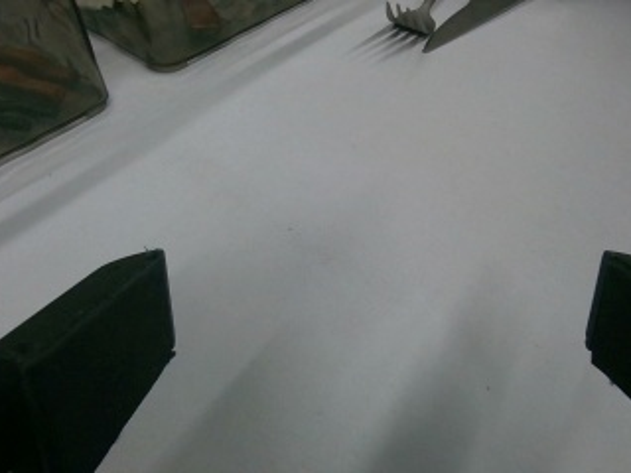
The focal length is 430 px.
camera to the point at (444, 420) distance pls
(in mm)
118 mm
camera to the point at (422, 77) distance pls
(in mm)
216 mm
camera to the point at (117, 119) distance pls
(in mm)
180 mm
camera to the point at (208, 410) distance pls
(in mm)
117 mm
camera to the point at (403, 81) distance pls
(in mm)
212 mm
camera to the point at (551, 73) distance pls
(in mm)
229 mm
